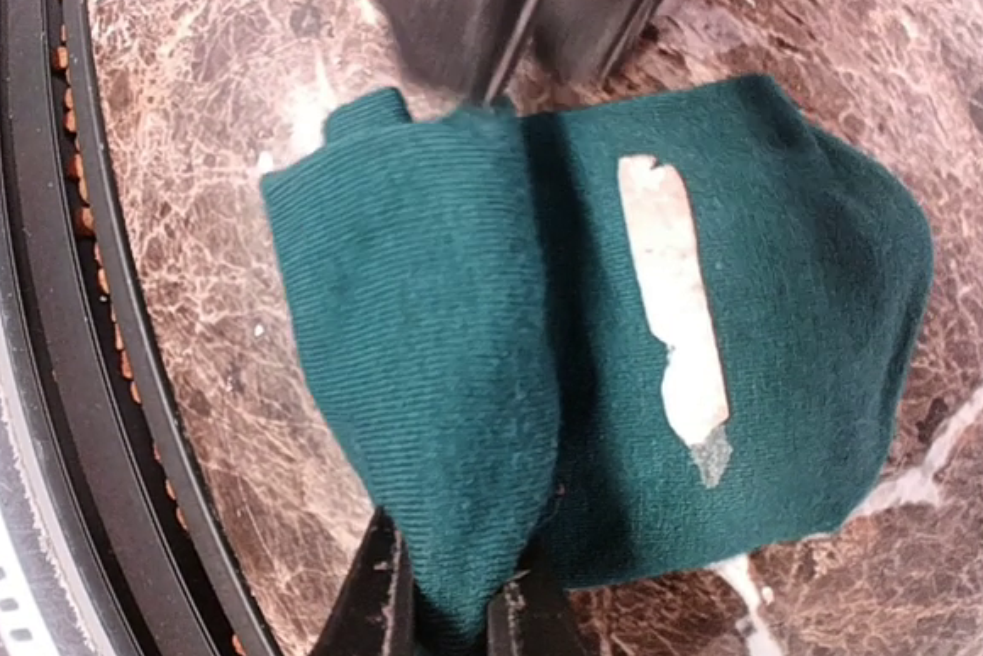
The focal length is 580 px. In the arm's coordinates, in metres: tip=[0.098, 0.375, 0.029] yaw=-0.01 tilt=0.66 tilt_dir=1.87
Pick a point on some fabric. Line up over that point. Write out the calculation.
Fabric: pixel (483, 363)
Spot straight below the gripper: (453, 521)
Gap right in the image ≈ 0.007 m
Gap up in the image ≈ 0.024 m
Image right, in the arm's axes = (cos(yaw), sin(yaw)) = (cos(-0.01), sin(-0.01)) = (1.000, -0.010)
Image up, in the arm's axes = (-sin(yaw), cos(yaw)) = (0.010, 1.000)
Move = gap right * image right + gap up * image up = 0.007 * (1.000, -0.010) + 0.024 * (0.010, 1.000) = (0.007, 0.024) m
Goal = tip + move = (0.098, 0.375) + (0.007, 0.024) = (0.105, 0.399) m
Distance to move = sqrt(0.007^2 + 0.024^2) = 0.025 m
Already lined up (within 0.02 m)? 0.025 >= 0.02, so no
